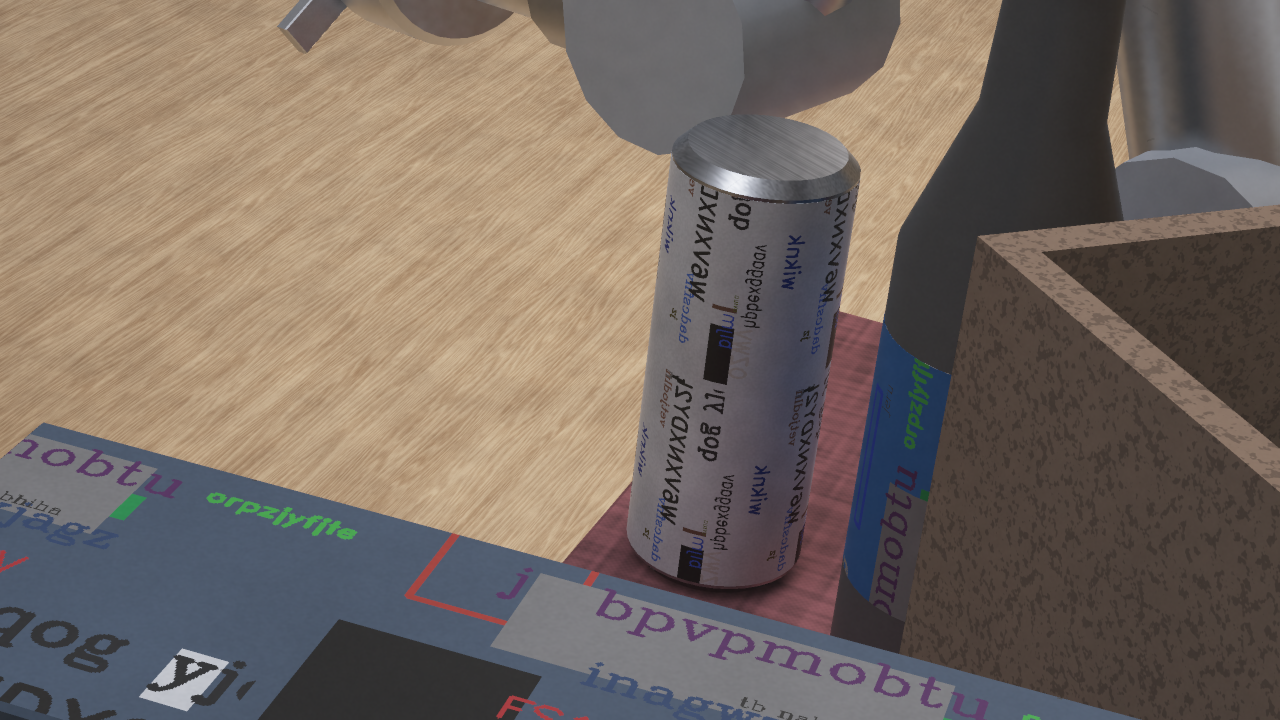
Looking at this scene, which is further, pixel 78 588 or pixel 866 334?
pixel 866 334

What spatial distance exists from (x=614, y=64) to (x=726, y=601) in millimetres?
165

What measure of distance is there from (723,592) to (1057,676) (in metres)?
0.301

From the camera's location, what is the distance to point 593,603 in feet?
1.029

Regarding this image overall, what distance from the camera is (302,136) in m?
2.463

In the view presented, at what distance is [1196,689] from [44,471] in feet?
0.595

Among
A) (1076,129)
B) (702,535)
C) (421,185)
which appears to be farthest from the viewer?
(421,185)

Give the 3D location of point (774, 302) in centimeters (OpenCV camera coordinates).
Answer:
(3.7, -1.6, 66.7)

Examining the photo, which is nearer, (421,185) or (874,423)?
(874,423)

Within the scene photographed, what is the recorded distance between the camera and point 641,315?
2.193 meters

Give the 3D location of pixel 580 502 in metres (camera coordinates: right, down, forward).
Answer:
(-0.047, 0.112, 1.902)

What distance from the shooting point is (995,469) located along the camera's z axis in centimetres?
43.1

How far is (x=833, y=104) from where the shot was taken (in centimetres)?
268.7

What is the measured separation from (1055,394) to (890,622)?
24.2 cm

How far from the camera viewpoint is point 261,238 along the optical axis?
2250 mm

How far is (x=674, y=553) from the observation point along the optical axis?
0.710 meters

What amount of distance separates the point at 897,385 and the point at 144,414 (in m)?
1.410

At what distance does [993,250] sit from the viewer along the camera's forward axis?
0.424m

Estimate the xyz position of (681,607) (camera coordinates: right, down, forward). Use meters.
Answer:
(0.005, 0.032, 0.315)

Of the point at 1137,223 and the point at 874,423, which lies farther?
the point at 874,423

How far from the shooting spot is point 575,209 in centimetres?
237.7

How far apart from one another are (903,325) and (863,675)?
0.315 m

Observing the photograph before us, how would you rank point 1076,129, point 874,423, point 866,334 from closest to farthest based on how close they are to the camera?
point 1076,129 < point 874,423 < point 866,334
